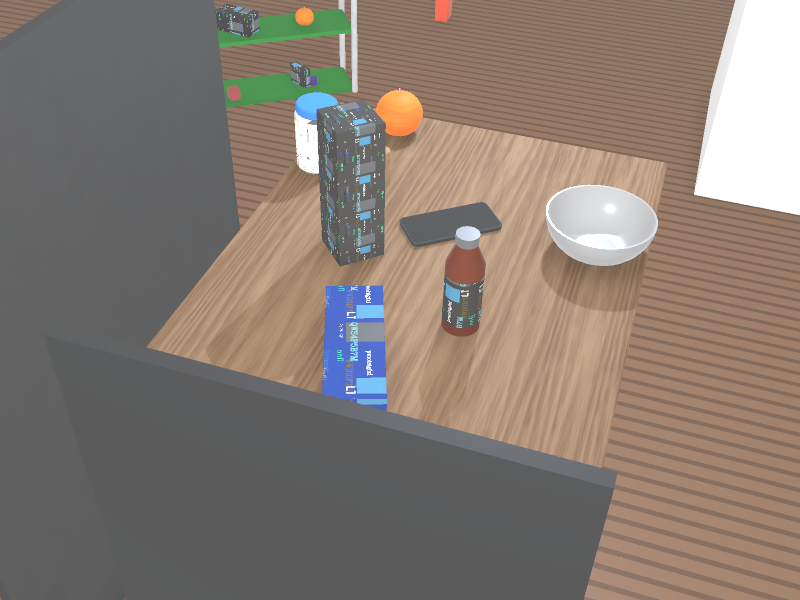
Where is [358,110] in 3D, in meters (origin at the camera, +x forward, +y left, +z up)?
(1.211, 0.055, 0.249)

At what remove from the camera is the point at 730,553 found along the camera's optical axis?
1.936 meters

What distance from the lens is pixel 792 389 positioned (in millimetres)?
2304

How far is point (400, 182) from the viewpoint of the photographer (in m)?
1.472

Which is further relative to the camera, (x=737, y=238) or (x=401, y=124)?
(x=737, y=238)

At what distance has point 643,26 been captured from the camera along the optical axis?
3.919 meters

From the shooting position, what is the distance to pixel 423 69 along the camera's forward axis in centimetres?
357.6

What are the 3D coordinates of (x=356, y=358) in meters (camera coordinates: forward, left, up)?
(1.059, 0.050, -0.067)

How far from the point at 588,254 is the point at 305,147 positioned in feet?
1.577

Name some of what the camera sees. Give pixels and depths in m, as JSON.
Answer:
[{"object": "box", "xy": [355, 345], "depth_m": 1.075}, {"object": "bowl", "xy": [600, 224], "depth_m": 1.378}]

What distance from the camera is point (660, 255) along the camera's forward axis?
2.710 m

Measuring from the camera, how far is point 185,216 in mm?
1714

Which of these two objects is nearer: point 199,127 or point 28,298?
point 28,298

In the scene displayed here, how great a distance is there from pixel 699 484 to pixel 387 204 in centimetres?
110.2

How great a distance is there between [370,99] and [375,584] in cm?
255.1

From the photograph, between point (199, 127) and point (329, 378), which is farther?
point (199, 127)

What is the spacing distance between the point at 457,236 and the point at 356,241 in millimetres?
216

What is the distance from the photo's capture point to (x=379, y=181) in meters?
1.242
